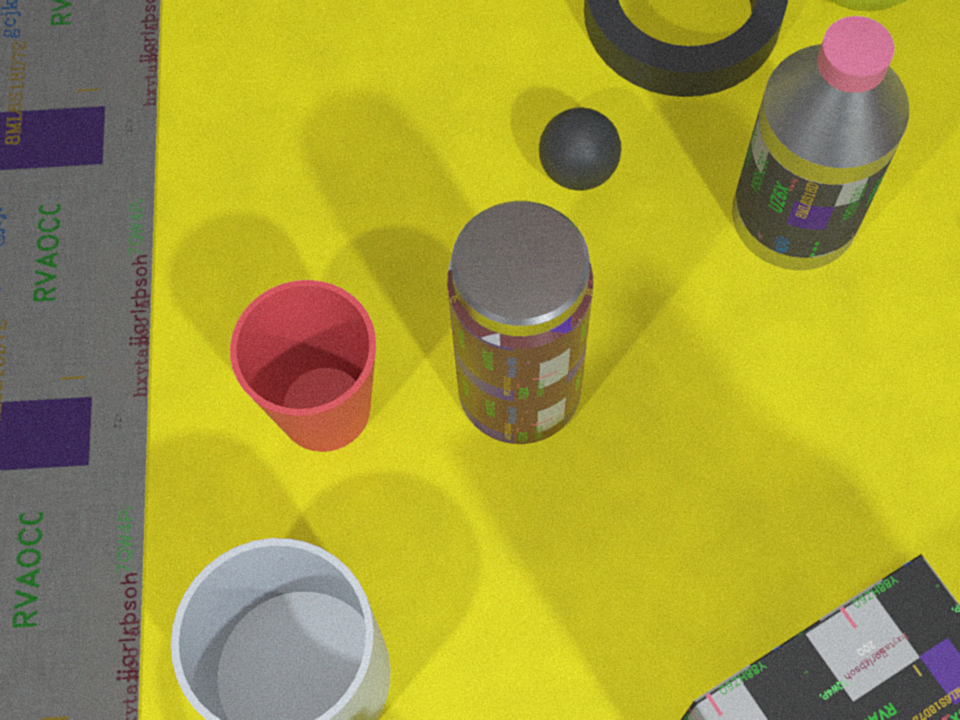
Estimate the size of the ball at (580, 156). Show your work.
Actual size ≈ 4.2 cm
Opposite edges: (580, 107), (580, 190)
Apparent size = 190 - 107 = 83 px
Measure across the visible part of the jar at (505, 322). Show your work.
Actual size ≈ 5.7 cm
Opposite edges: (451, 322), (588, 322)
Apparent size = 588 - 451 = 137 px
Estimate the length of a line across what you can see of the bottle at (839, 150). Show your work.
Actual size ≈ 6.4 cm
Opposite edges: (758, 112), (885, 171)
Apparent size = √((885 - 758)² + (171 - 112)²) = 140 px
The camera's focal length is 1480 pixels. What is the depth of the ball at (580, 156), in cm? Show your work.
Depth = focal length × actual size / apparent size = 1480 × 4.2 / 83 = 74.9 cm
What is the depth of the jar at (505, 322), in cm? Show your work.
Depth = focal length × actual size / apparent size = 1480 × 5.7 / 137 = 61.6 cm
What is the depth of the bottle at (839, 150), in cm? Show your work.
Depth = focal length × actual size / apparent size = 1480 × 6.4 / 140 = 67.7 cm
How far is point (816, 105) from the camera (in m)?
0.648
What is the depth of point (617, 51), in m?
0.786
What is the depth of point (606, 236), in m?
0.768
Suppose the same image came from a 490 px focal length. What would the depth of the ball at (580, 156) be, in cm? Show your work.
Depth = focal length × actual size / apparent size = 490 × 4.2 / 83 = 24.8 cm
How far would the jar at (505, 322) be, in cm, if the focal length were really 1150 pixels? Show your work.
Depth = focal length × actual size / apparent size = 1150 × 5.7 / 137 = 47.8 cm
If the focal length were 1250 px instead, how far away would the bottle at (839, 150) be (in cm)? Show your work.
Depth = focal length × actual size / apparent size = 1250 × 6.4 / 140 = 57.1 cm
